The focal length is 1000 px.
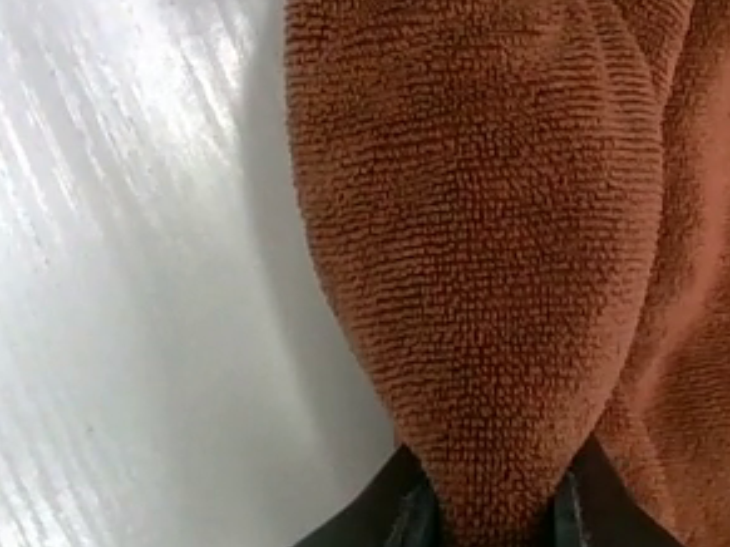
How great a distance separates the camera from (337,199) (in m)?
0.122

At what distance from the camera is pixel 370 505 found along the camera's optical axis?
0.353 feet

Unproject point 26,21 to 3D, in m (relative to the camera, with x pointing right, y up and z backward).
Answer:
(-0.051, 0.039, -0.166)

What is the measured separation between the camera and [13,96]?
0.166 meters

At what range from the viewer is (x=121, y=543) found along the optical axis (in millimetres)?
172

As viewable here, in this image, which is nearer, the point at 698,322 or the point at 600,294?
the point at 600,294

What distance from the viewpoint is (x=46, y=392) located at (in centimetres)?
16.9

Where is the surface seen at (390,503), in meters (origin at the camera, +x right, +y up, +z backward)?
(0.003, -0.025, -0.108)

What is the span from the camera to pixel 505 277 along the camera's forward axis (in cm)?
11.5

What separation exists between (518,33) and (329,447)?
8.7 centimetres

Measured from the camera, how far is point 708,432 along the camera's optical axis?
17.8 cm

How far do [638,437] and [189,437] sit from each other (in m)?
0.077

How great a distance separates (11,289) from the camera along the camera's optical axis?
167 millimetres

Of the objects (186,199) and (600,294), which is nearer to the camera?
(600,294)

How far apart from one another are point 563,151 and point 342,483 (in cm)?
8.4

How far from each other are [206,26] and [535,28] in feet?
0.228

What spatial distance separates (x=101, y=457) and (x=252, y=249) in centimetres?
4.2

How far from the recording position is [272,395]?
17.5 centimetres

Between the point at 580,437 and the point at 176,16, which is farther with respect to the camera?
the point at 176,16

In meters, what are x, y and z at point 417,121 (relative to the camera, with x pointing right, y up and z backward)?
(0.006, 0.018, -0.118)
